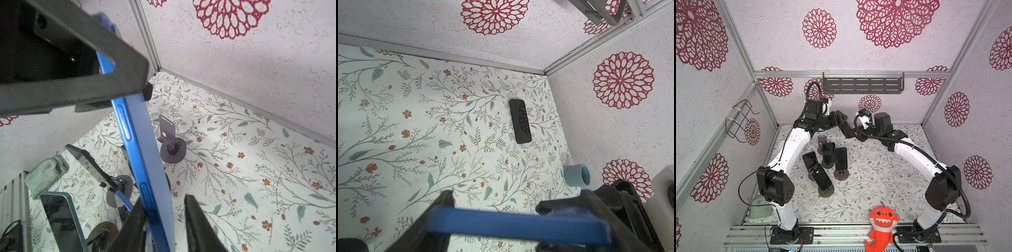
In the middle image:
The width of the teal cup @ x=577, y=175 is 9.8 cm.
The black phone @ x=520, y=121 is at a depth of 56.3 cm.
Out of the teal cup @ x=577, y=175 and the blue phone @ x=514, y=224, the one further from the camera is the teal cup.
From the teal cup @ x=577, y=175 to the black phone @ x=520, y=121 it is 29.1 cm.
